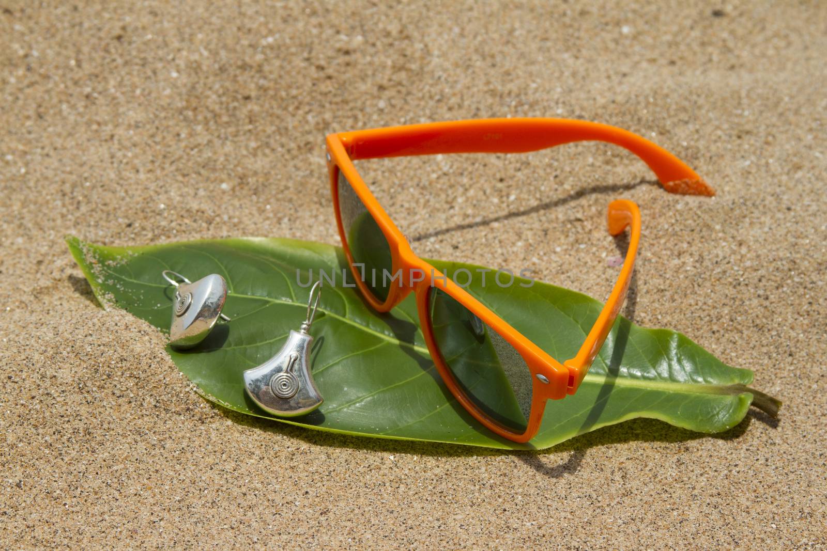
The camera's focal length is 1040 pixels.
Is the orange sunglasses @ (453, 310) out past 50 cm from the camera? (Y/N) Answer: N
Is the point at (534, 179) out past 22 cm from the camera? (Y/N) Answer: Y
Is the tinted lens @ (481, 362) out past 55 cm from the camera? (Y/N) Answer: N
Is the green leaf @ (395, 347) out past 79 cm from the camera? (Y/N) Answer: N
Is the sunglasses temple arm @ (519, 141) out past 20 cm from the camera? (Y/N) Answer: Y
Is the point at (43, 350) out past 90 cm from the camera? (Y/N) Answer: N
